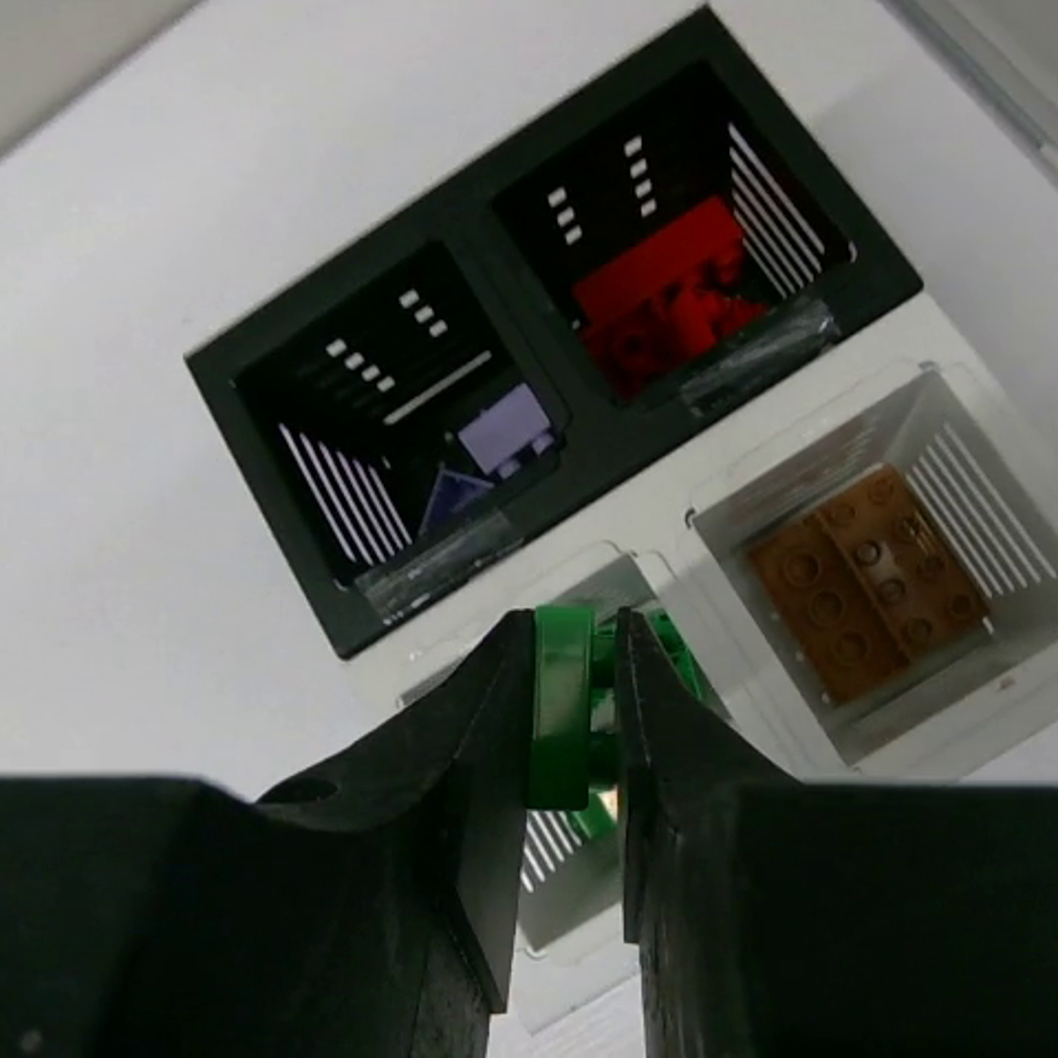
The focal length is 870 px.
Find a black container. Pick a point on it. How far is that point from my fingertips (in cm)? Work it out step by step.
Where the fingertips would meet: at (573, 634), depth ≈ 14.9 cm
Black container: at (419, 413), depth ≈ 34.7 cm
Forward = object depth − fingertip depth = 34.7 − 14.9 = 19.8 cm
Right of the fingertips ≈ -7.0 cm
Down from the fingertips ≈ -6.3 cm
Distance = √(forward² + right² + down²) = √(19.8² + (-7.0)² + (-6.3)²) = 21.9 cm
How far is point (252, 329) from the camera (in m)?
0.260
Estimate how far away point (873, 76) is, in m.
0.376
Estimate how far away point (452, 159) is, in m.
0.405
